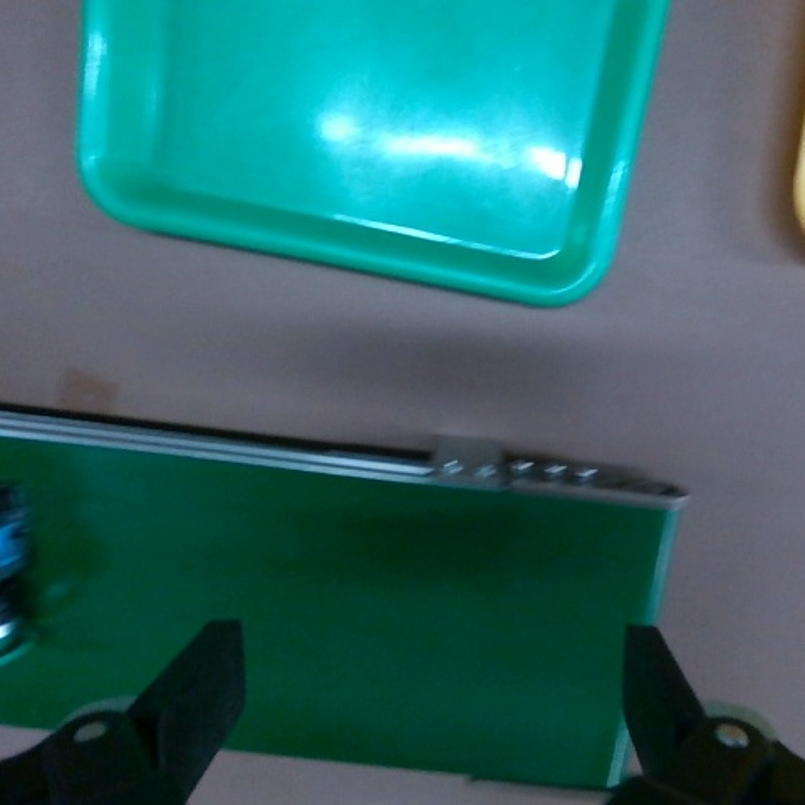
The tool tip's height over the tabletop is 0.191 m.
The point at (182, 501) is 0.070 m above the tabletop.
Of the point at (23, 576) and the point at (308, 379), the point at (308, 379) is lower.
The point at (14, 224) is 0.000 m above the tabletop.
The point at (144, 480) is 0.070 m above the tabletop.
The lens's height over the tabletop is 0.337 m.
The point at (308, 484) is 0.070 m above the tabletop.
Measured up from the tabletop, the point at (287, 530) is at 0.070 m.
